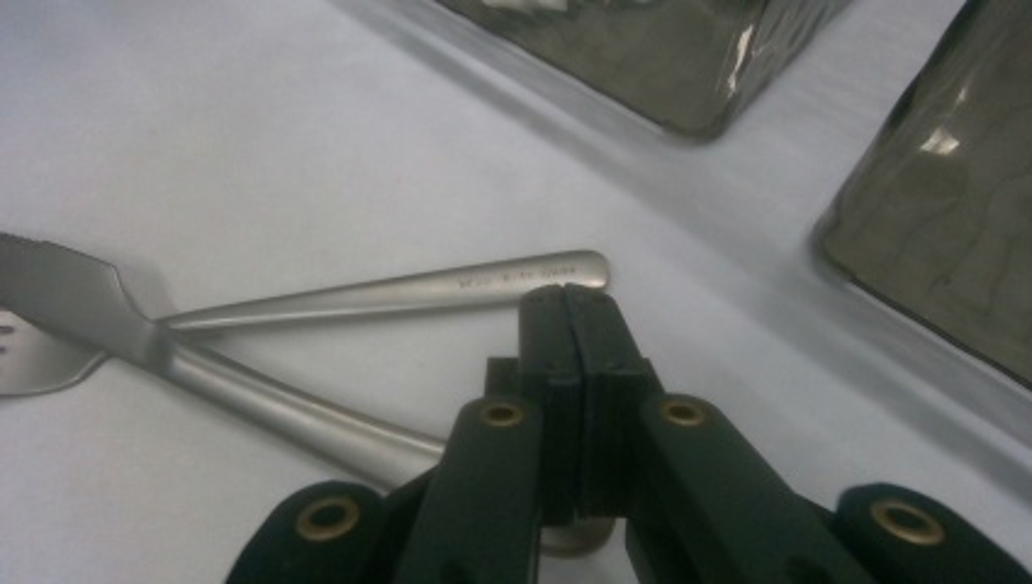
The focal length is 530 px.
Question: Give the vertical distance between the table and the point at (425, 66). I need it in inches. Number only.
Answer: 0

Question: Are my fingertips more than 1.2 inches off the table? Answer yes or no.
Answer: No

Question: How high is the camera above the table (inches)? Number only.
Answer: 5

